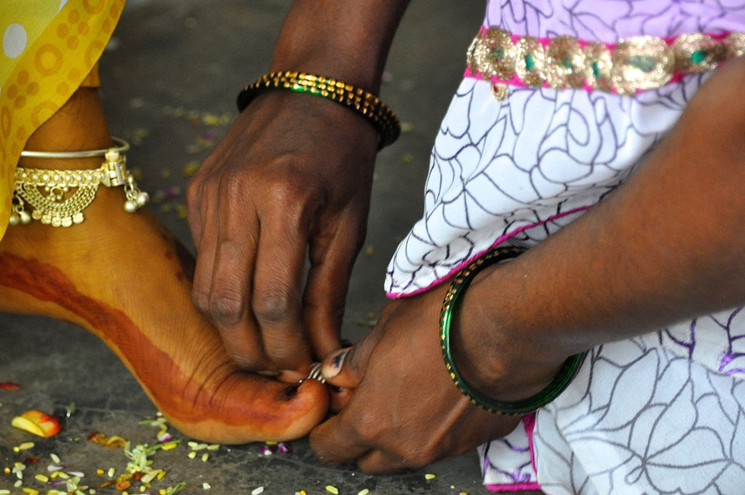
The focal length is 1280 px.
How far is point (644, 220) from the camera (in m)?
0.43
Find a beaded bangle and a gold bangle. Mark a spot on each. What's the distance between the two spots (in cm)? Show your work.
Beaded bangle: pixel (448, 356), depth ≈ 48.9 cm
Gold bangle: pixel (333, 94), depth ≈ 55.9 cm
Offset across the image ≈ 11.7 cm
Depth offset = 55.9 - 48.9 = 7.0 cm
Distance = sqrt(offset across the image^2 + depth offset^2) = sqrt(11.7^2 + 7.0^2) = 13.6 cm
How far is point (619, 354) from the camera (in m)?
0.51
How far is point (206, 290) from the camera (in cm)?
54.1
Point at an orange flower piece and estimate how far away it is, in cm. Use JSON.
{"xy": [37, 424], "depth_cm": 58.1}
